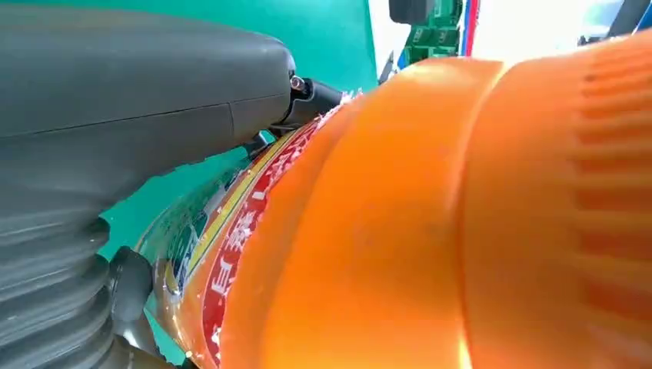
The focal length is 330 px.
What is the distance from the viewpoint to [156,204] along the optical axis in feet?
1.098

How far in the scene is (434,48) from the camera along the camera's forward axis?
2713 millimetres

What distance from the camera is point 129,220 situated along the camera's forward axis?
0.311 m

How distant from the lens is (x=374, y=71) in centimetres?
88.1

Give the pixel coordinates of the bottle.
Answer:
[462,231]
